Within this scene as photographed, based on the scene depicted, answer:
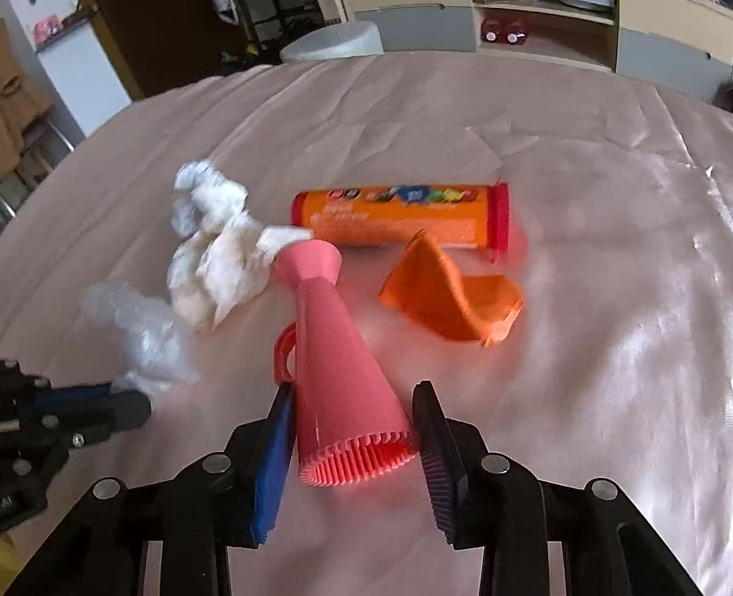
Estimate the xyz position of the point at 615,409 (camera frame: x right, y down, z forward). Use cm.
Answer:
(8.8, 3.9, 10.7)

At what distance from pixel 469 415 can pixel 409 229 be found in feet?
0.250

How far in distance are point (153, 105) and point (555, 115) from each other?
0.540m

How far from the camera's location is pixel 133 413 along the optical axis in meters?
0.130

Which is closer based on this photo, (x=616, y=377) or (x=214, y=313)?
(x=616, y=377)

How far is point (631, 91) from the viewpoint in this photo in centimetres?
23.0

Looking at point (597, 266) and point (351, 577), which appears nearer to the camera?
point (351, 577)

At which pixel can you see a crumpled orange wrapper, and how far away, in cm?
(453, 298), 12.0 cm

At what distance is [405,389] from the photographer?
13.1 centimetres

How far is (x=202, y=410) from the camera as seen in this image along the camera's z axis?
0.141 m

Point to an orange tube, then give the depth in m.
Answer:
(402, 218), 0.150 m

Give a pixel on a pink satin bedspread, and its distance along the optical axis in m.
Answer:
(627, 328), 0.123 m

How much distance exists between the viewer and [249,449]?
8.2cm

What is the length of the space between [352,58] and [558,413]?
0.388 m

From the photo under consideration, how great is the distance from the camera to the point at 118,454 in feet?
0.437

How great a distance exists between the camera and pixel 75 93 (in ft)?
3.471

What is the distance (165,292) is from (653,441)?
23.6cm

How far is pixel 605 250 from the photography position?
0.146 metres

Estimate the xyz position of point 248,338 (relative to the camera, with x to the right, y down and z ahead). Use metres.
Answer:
(-0.051, 0.018, 0.158)

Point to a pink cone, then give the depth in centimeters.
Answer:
(341, 364), 11.0 centimeters
